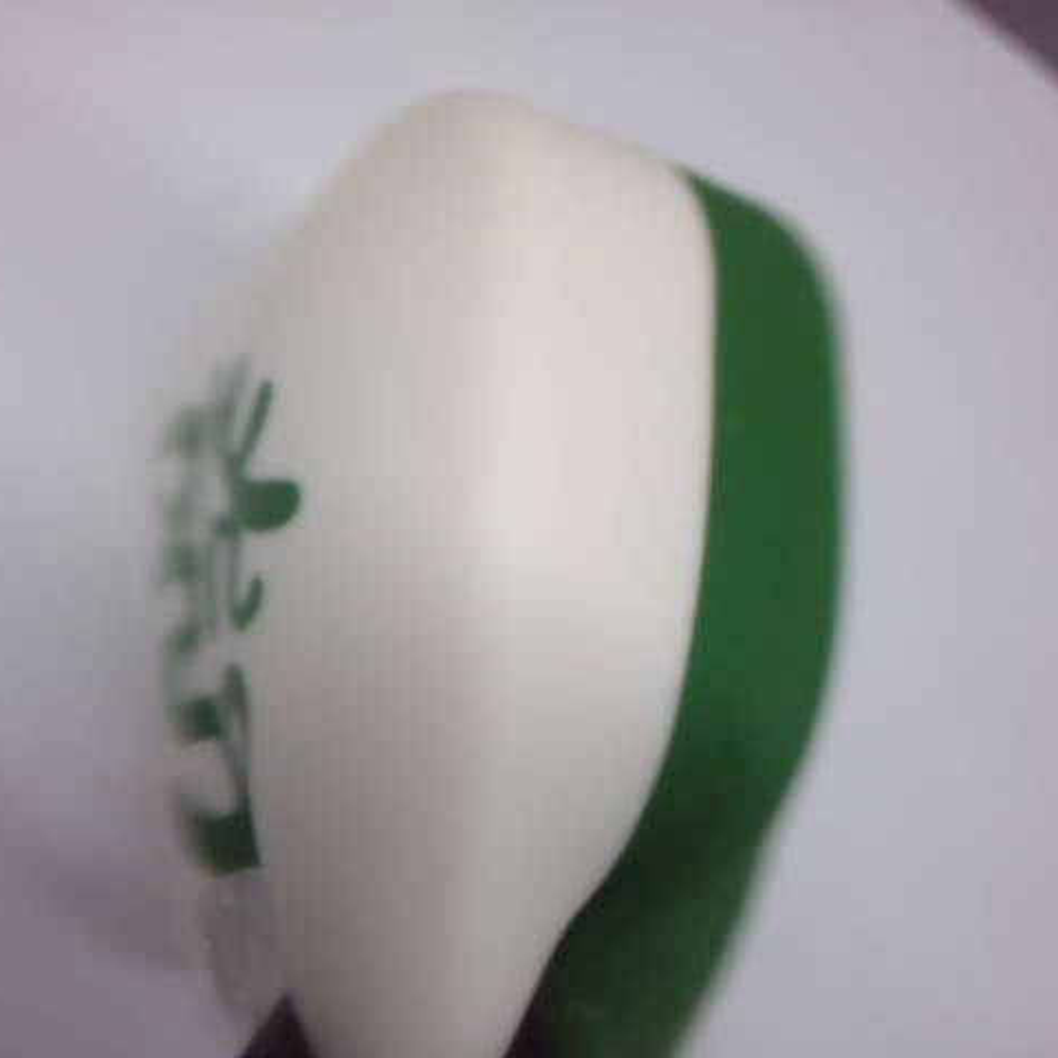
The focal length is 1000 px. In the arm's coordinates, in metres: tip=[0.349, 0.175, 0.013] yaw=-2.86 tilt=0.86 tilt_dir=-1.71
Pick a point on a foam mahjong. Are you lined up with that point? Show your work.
Foam mahjong: pixel (499, 552)
Spot straight below the gripper: (281, 850)
Error right in the image ~ -0.005 m (measured parallel to the ground, though from here the point appears right of the landing spot)
Error up in the image ~ 0.031 m
Image right, in the arm's axes = (cos(yaw), sin(yaw)) = (cos(-2.86), sin(-2.86)) = (-0.961, -0.278)
Image up, in the arm's axes = (-sin(yaw), cos(yaw)) = (0.278, -0.961)
Move = error right * image right + error up * image up = -0.005 * (-0.961, -0.278) + 0.031 * (0.278, -0.961) = (0.013, -0.028) m
Target = tip + move = (0.349, 0.175) + (0.013, -0.028) = (0.362, 0.147) m
Distance to move = sqrt(0.013**2 + (-0.028)**2) = 0.031 m
Lined up (within 0.02 m)? 0.031 >= 0.02, so no
